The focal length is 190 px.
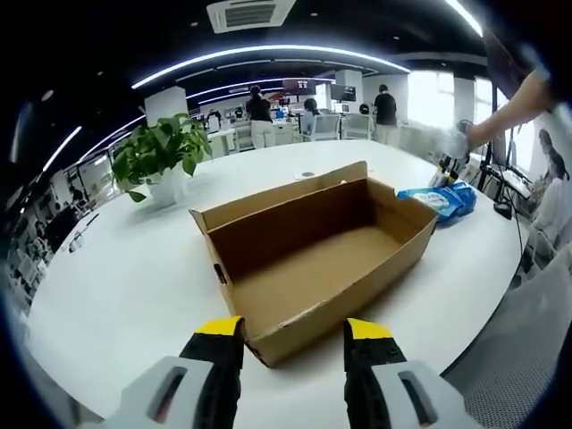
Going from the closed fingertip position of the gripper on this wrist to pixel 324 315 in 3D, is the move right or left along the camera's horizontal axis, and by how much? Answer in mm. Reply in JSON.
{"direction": "right", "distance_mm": 30}

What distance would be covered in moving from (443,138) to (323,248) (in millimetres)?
3391

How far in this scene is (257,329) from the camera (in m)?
0.202

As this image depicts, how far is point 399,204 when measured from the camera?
27.9 centimetres

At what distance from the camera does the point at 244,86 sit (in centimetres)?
441.3

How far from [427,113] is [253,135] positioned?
3.777 meters

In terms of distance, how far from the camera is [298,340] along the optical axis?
157 millimetres

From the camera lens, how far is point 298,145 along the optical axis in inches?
39.65

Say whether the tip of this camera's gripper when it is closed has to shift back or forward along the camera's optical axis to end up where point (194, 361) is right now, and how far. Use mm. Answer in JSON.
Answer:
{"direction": "back", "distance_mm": 67}

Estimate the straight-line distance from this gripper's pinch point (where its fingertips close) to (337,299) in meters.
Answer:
0.047

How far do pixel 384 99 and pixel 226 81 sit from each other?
181.29 inches

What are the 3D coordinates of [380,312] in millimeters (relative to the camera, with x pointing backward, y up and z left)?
(-206, -102, -109)

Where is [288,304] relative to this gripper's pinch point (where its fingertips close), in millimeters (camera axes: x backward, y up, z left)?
(-106, -43, 5)

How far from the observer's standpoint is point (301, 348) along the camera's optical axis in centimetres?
17.8

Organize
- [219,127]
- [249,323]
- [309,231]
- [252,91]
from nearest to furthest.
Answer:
1. [249,323]
2. [309,231]
3. [252,91]
4. [219,127]

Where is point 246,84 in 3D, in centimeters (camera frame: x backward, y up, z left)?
(-435.0, 454.5, 148.5)

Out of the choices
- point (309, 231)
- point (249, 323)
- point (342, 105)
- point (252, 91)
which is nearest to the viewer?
point (249, 323)

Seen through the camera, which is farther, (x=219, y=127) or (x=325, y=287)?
(x=219, y=127)

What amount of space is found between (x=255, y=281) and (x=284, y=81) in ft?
10.696

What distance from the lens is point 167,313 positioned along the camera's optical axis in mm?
218

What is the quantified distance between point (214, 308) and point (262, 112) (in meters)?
2.752

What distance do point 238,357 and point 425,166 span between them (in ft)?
3.115

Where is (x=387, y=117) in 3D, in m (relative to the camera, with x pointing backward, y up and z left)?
(-2.502, 1.959, -1.596)

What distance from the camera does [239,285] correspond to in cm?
25.9

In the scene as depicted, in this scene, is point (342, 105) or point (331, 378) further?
point (342, 105)

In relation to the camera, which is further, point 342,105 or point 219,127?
point 219,127

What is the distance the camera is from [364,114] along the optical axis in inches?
98.81
